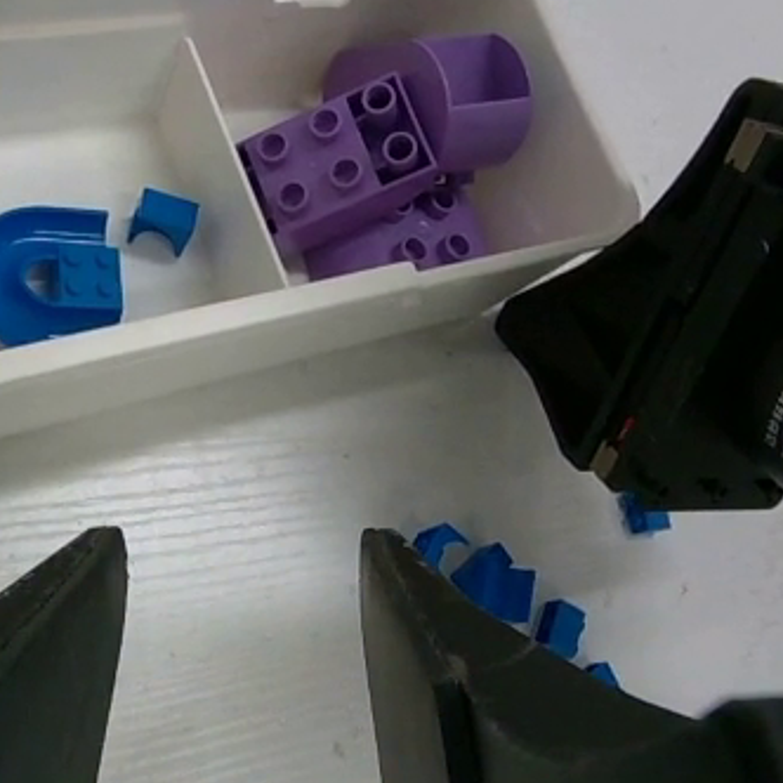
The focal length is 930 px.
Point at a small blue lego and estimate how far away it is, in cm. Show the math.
Pixel: (168, 215)
Edge pixels: (134, 212), (192, 231)
Size in pixels = √((192 − 134)² + (231 − 212)²) = 61 px
Physical size ≈ 1.6 cm
Distance = focal length × physical size ÷ size in pixels = 930 × 1.6 ÷ 61 = 24.4 cm
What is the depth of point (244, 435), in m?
0.263
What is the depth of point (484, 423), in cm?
29.5
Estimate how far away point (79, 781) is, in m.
0.117
